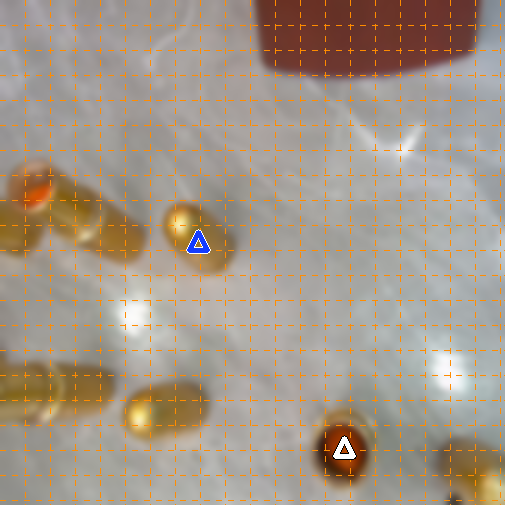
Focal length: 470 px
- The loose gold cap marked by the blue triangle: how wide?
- Somewhere near 18 mm.
